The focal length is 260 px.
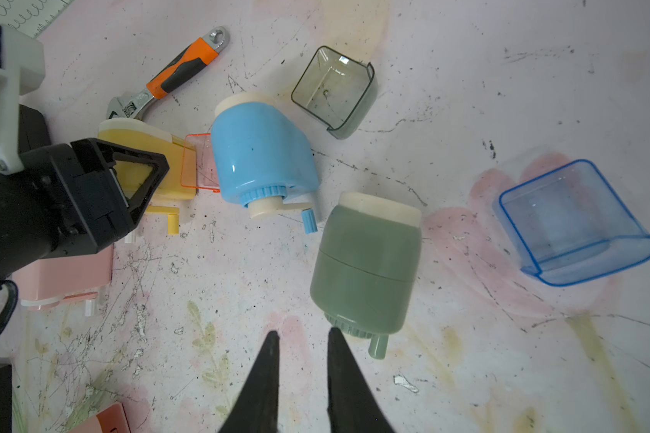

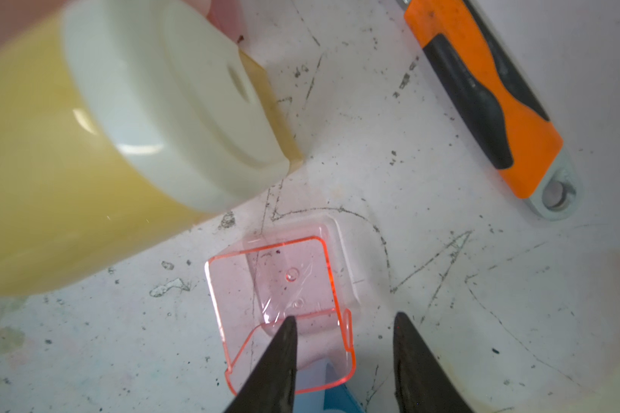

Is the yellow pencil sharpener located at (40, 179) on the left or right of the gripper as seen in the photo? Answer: Going by the photo, left.
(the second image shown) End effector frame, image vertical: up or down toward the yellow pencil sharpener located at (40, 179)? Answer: Shift up.
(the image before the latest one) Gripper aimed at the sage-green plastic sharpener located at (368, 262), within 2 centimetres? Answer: No.
